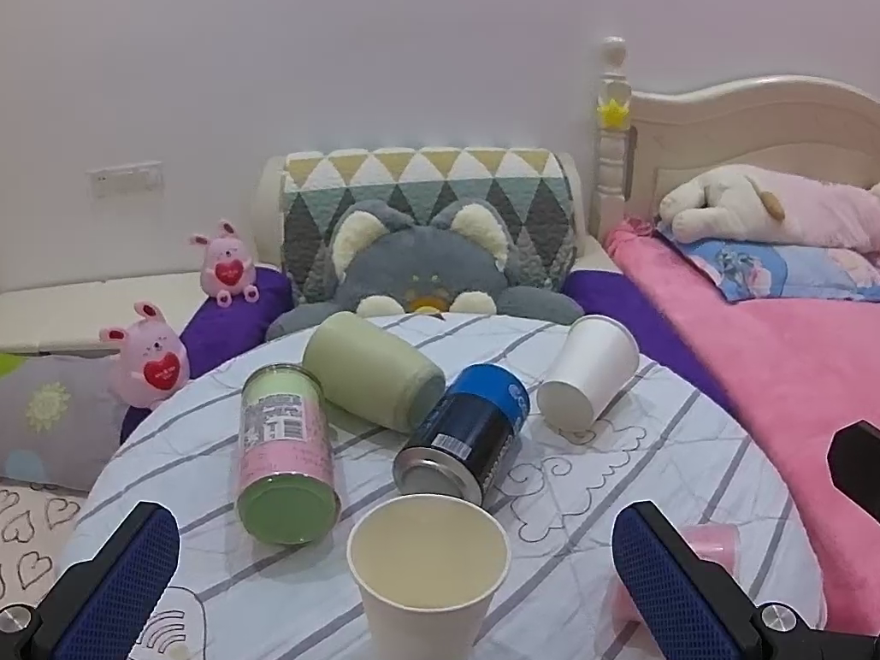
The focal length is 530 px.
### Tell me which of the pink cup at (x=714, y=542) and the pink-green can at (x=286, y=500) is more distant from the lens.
pink-green can

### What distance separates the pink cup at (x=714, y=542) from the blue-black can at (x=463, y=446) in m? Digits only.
0.168

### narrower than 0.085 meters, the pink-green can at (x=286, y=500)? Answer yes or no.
Yes.

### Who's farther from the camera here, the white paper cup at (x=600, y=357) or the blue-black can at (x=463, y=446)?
white paper cup

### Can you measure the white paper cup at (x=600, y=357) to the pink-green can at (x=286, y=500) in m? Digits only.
0.273

